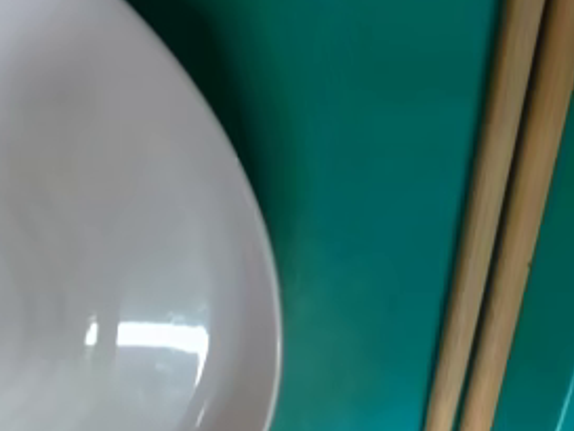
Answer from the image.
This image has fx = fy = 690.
**Question:** Depth estimate for the point at [394, 141], please. Give it in cm.
**Answer:** about 14.0 cm

**Question:** From where this photo was taken, how far away is the point at [472, 144], in cm?
**Answer:** about 14.0 cm

**Question:** Check whether the distance from the camera to the point at [156, 1] exceeds 20 cm. (yes/no)
**Answer:** no

**Question:** Looking at this photo, what's the depth of the point at [72, 263], in cm?
**Answer:** about 13.9 cm

**Question:** The point at [297, 429] is how far from the point at [396, 297], in cm?
**Answer:** about 4.4 cm

